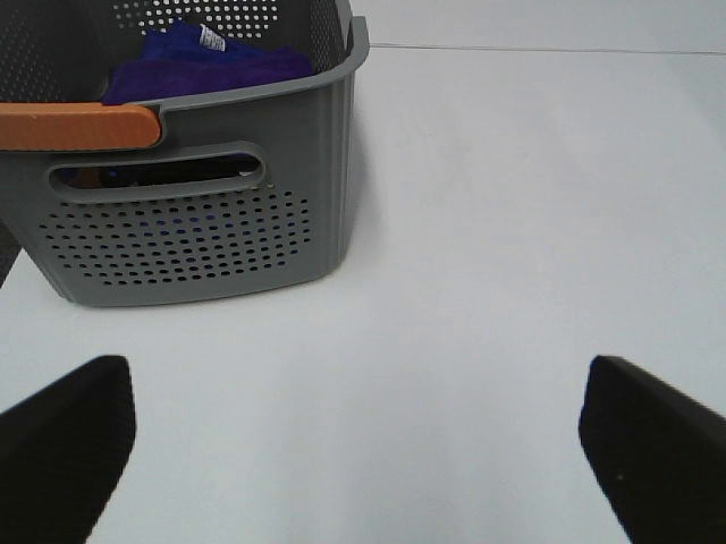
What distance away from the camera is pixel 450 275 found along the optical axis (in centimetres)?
44.6

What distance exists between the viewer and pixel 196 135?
29.9 cm

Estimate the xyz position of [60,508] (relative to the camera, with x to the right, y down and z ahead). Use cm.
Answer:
(-5.0, 4.3, 9.4)

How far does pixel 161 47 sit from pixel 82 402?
513 millimetres

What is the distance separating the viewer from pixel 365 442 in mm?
361

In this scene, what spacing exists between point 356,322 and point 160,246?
0.15 meters

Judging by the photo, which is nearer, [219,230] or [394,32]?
[219,230]

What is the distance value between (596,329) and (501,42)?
0.40m

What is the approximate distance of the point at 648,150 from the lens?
54.8 centimetres

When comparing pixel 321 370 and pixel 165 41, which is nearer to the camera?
pixel 321 370

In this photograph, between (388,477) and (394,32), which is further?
(394,32)

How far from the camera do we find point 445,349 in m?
0.40

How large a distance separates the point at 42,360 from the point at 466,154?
394 mm

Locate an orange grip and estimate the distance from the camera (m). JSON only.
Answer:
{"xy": [79, 126], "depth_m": 0.272}

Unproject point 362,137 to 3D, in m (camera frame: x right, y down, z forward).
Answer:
(0.001, -0.109, 0.558)

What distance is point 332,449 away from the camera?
358 millimetres

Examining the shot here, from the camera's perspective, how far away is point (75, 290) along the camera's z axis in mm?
397

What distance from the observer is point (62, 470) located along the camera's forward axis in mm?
94
